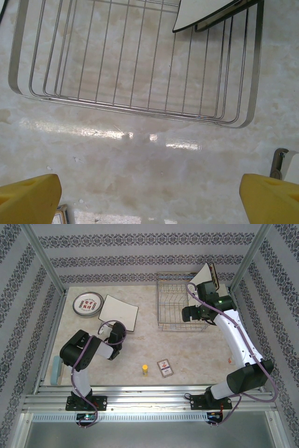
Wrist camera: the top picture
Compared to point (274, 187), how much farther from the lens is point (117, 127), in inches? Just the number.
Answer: 10.2
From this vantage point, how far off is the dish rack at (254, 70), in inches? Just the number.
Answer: 9.9
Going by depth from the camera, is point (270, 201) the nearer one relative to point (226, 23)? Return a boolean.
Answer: true
